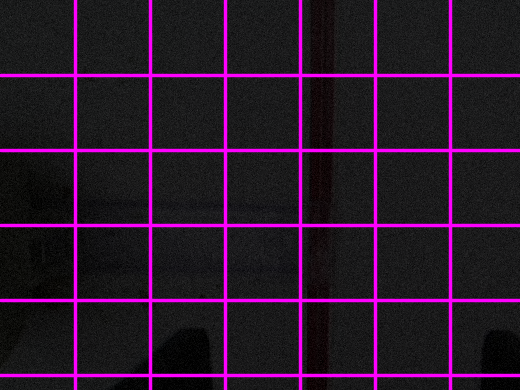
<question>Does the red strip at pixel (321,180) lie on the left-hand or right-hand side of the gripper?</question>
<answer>Easy: left.</answer>
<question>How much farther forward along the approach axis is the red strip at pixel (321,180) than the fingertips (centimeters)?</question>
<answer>15.8 centimeters ahead.</answer>
